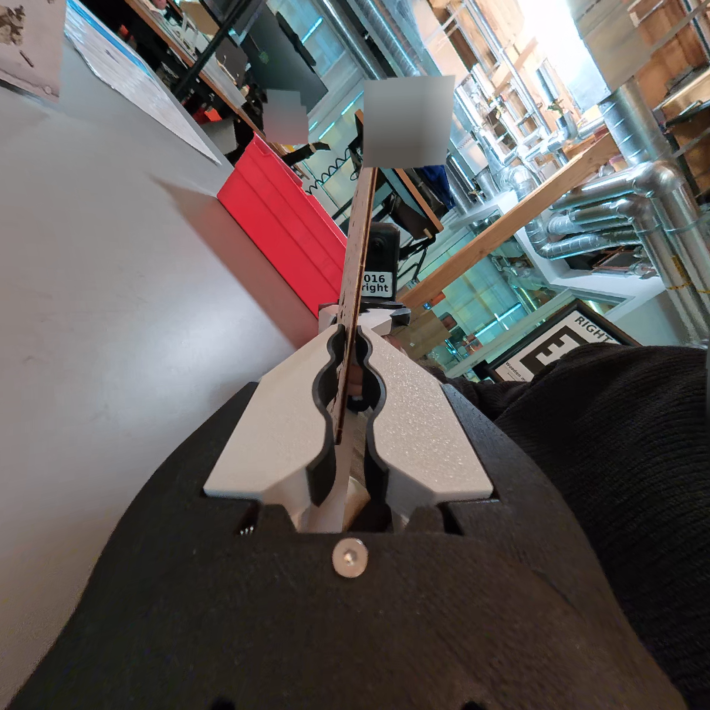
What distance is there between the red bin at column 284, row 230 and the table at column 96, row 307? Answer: 31.1 centimeters
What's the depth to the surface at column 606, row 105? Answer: 205.2 centimeters
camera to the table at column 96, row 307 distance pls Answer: 16.0 centimeters
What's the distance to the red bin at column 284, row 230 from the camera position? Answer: 42.8 centimeters
